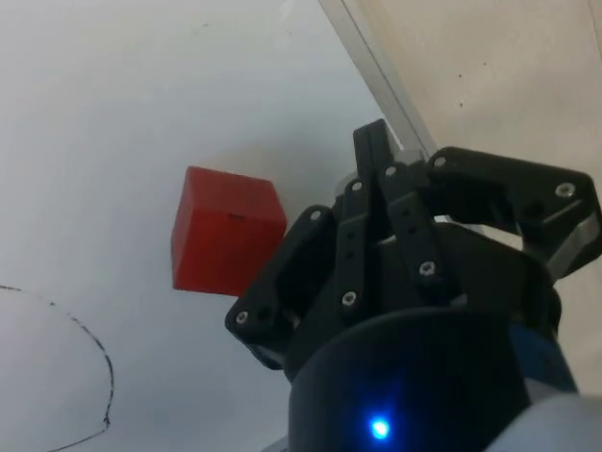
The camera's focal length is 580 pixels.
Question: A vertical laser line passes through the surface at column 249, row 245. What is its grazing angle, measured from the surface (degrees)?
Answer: 89°

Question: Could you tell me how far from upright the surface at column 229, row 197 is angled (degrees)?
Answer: 0°

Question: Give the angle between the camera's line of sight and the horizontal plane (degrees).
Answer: 56°

